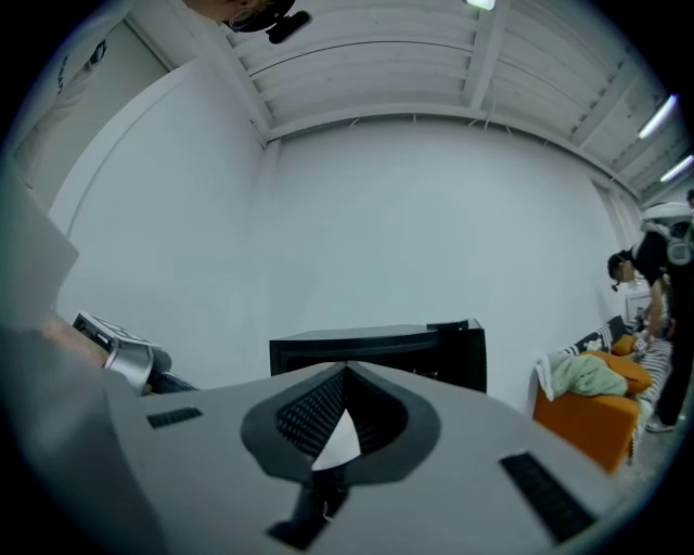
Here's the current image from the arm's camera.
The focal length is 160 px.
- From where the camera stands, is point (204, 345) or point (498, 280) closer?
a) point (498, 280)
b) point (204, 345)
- b)
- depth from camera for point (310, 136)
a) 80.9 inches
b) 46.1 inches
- b)
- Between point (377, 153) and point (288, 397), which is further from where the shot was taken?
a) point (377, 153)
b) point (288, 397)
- a)
